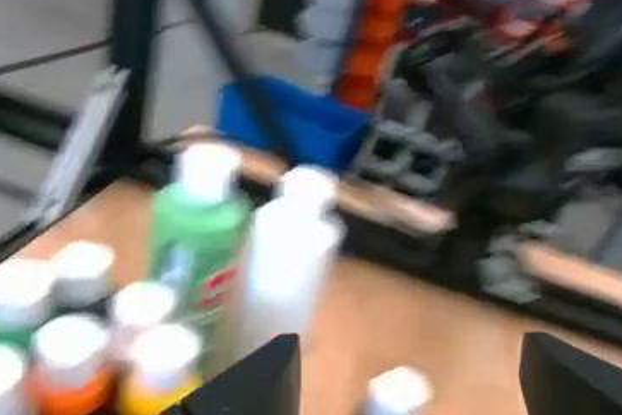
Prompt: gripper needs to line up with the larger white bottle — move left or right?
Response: left

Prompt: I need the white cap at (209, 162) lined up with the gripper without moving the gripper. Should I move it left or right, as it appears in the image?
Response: right

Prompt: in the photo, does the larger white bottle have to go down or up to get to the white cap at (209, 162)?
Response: up

